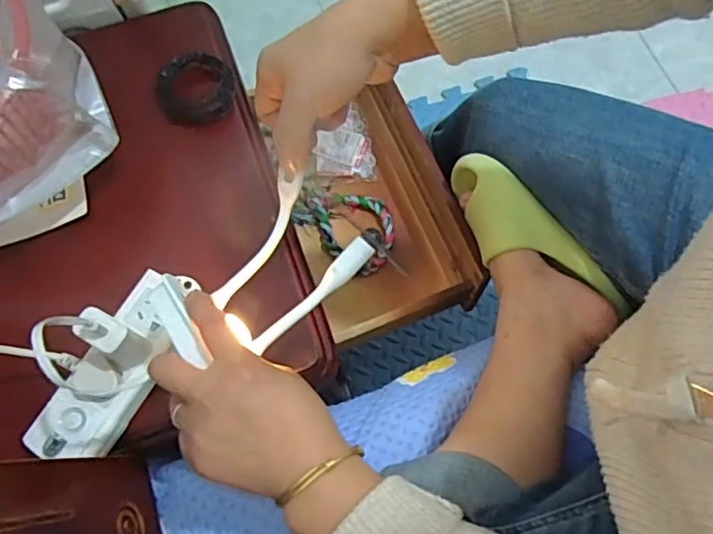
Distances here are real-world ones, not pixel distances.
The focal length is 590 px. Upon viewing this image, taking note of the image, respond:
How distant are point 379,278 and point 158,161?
287 millimetres

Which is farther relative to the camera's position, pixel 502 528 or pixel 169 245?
pixel 169 245

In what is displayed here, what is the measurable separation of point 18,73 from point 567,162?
47.3 centimetres

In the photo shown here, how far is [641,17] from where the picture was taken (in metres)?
0.314

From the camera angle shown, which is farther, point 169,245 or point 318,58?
point 169,245

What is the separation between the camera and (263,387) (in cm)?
34.9

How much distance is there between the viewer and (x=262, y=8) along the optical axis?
4.238 ft

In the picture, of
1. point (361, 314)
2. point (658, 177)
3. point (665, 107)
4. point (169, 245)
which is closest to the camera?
point (658, 177)

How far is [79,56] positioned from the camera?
1.871 ft

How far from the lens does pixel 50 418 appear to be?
47.7cm

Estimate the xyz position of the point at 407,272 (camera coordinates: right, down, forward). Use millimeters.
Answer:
(64, 7, 734)

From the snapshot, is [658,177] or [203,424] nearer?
[203,424]

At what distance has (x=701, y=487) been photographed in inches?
8.81

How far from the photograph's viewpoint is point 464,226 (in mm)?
641

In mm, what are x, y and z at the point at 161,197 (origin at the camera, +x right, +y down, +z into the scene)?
(-198, -70, 603)

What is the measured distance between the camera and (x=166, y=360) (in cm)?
36.3

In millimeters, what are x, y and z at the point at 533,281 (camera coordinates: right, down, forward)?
(167, 13, 546)

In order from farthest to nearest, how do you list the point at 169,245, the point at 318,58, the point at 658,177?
the point at 169,245, the point at 658,177, the point at 318,58

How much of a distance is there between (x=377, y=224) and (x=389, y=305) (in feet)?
0.362

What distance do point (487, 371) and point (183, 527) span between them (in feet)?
0.931

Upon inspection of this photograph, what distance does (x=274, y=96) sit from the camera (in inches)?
15.02

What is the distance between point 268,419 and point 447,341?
0.669 metres

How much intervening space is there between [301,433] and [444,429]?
20.2cm
